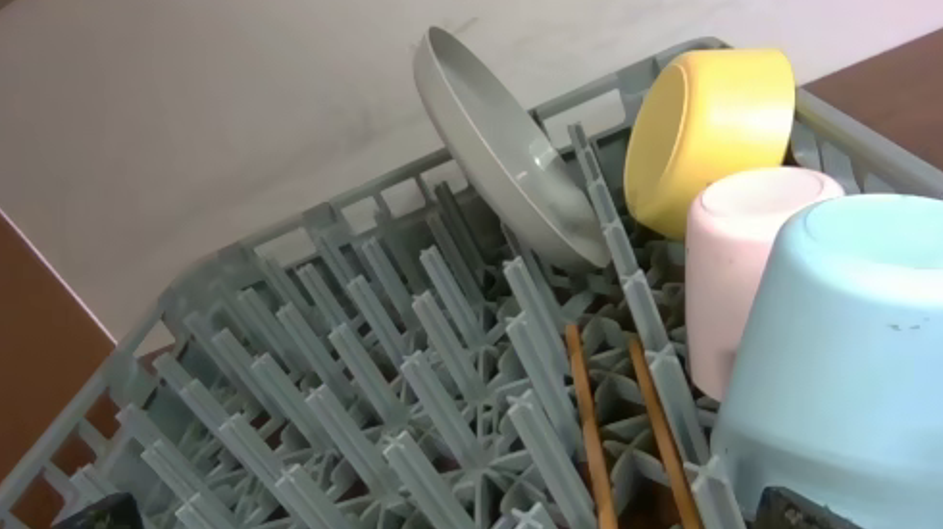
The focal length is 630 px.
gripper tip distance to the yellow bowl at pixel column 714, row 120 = 284 millimetres
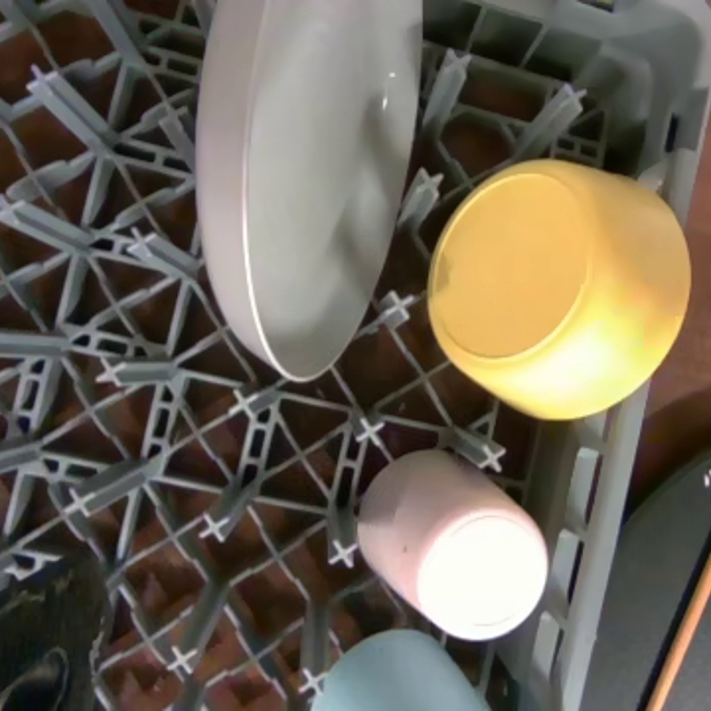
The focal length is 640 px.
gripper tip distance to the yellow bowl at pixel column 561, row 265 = 180 millimetres
